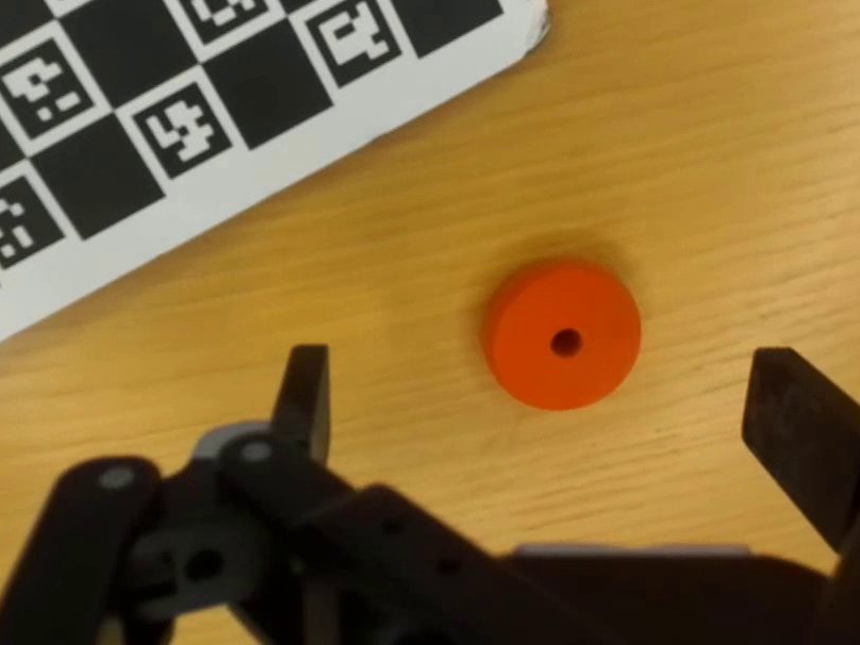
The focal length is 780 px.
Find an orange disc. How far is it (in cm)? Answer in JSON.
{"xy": [563, 318], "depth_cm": 18.2}
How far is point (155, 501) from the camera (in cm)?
10.4
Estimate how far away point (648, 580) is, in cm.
9.1
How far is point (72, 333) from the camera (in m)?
0.188
